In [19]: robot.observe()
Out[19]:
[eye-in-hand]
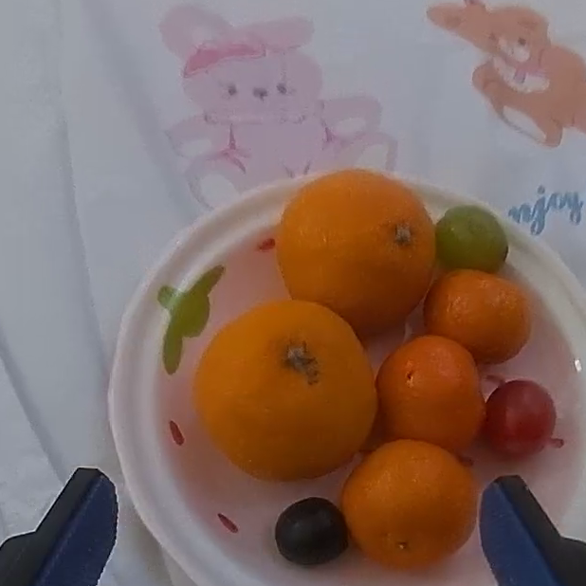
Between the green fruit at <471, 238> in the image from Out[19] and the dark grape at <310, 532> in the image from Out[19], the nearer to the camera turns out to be the dark grape.
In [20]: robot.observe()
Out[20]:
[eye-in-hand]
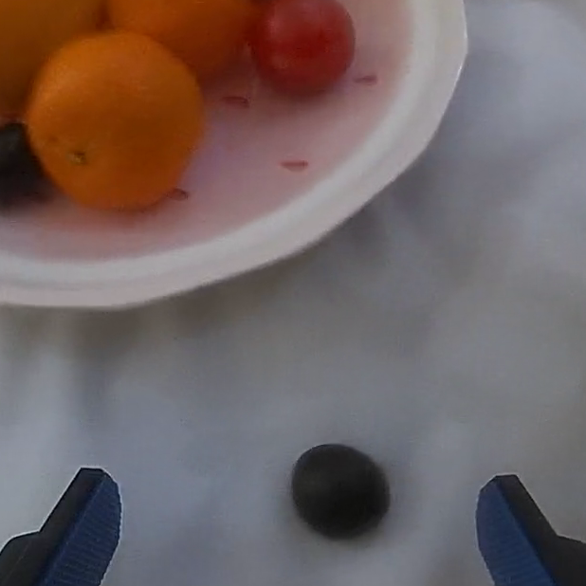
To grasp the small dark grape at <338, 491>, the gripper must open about 2.4 cm.
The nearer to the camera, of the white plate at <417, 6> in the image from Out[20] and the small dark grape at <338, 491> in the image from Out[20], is the small dark grape.
